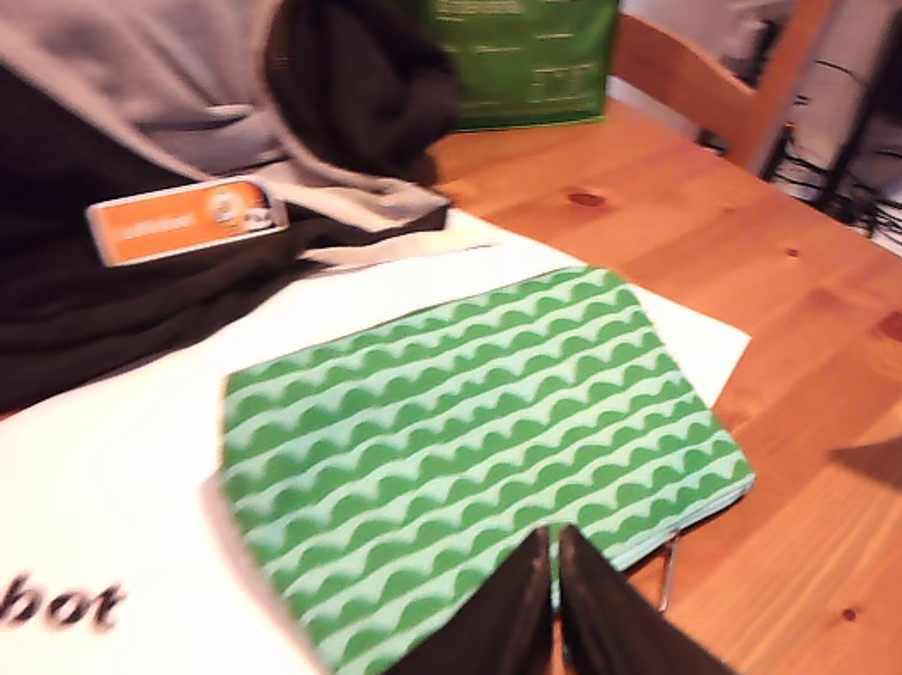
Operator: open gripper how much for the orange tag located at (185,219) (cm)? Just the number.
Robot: 3.8
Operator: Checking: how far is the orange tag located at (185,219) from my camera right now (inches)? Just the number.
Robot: 17.7
